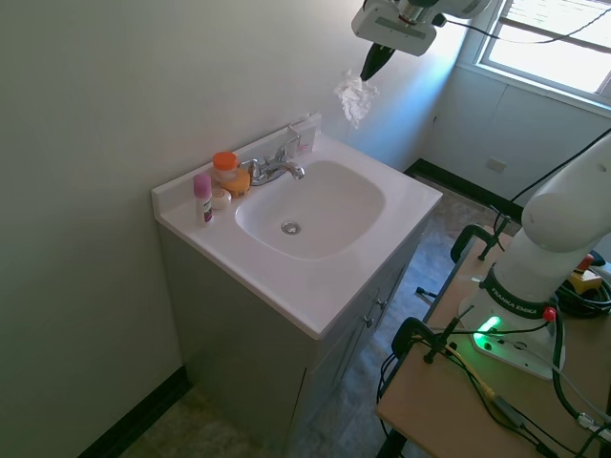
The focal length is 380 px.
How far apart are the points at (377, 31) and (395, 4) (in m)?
0.057
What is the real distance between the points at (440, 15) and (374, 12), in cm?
14.6
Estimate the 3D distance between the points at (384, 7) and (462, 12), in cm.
15.1
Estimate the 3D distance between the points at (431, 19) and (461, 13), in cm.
11.0
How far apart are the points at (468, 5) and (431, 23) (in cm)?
14.0
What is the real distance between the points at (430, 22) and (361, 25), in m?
0.148
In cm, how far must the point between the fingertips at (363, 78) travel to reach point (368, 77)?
1.7
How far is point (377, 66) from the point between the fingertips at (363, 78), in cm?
4.6
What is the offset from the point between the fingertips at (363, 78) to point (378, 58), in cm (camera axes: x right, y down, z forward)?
2.7, -2.5, -5.2
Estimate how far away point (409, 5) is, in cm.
73.5
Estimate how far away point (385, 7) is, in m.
0.743
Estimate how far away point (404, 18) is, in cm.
76.6
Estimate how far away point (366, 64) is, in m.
0.873
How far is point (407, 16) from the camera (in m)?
0.751
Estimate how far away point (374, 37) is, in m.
0.793
